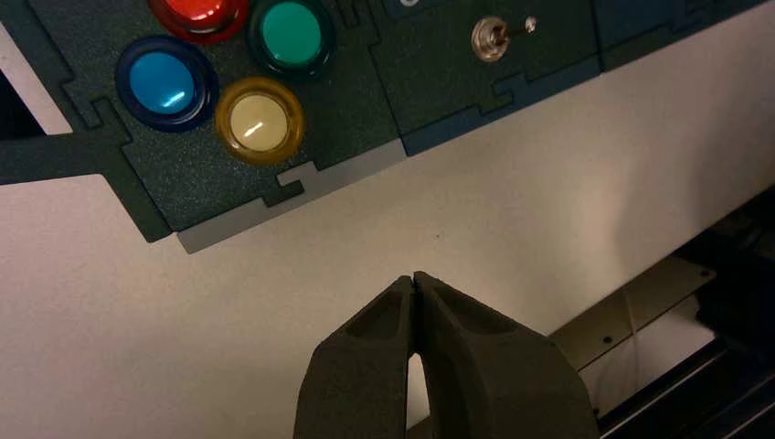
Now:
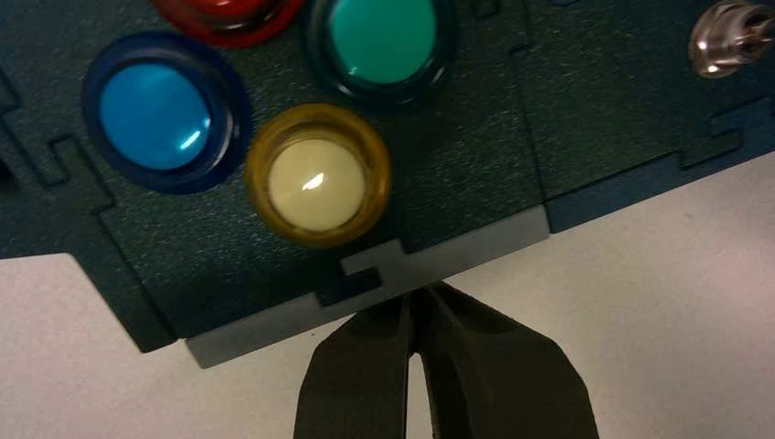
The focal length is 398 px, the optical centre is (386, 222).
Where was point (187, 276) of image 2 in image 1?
moved
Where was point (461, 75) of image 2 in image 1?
moved
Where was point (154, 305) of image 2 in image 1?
moved
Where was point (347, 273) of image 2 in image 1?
moved
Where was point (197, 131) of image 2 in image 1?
moved
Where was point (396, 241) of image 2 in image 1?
moved
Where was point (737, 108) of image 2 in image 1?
moved
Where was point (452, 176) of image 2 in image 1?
moved
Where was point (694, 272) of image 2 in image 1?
hidden
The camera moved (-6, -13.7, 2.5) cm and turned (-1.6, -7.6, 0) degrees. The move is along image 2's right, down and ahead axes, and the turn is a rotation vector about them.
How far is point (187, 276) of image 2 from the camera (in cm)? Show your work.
Match in image 1: it moved, so can't triangulate
Depth by eye ≈ 9.8 cm
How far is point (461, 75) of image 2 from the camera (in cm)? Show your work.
Match in image 1: it moved, so can't triangulate
Depth by eye ≈ 8.9 cm
